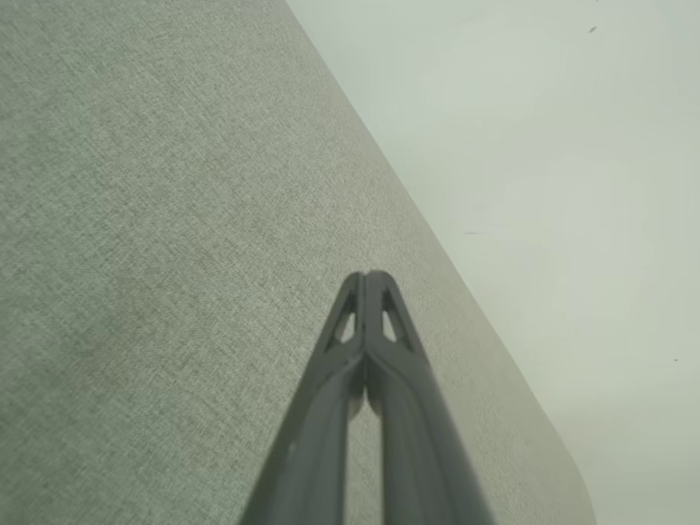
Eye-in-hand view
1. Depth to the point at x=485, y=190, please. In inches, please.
24.9
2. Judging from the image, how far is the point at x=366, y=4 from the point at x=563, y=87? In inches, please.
10.5
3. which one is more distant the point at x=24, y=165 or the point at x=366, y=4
point at x=366, y=4
